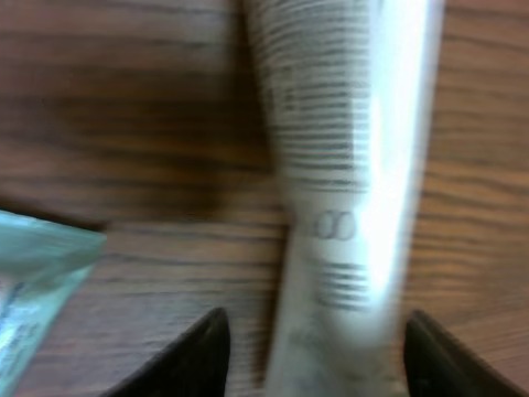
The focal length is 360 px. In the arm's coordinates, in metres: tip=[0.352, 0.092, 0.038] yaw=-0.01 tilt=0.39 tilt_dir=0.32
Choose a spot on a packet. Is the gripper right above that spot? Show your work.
Packet: at (30, 255)
Where the gripper would land: (274, 259)
Gap right in the picture ≈ -0.071 m
Gap up in the picture ≈ 0.015 m
Picture right, in the arm's axes = (cos(yaw), sin(yaw)) = (cos(-0.01), sin(-0.01)) = (1.000, -0.010)
Picture up, in the arm's axes = (-sin(yaw), cos(yaw)) = (0.010, 1.000)
Move = gap right × picture right + gap up × picture up = -0.071 × (1.000, -0.010) + 0.015 × (0.010, 1.000) = (-0.071, 0.016) m
Goal = tip + move = (0.352, 0.092) + (-0.071, 0.016) = (0.281, 0.108) m
Distance to move = √((-0.071)² + 0.016²) = 0.073 m
Lined up (within 0.02 m)? 0.073 ≥ 0.02, so no
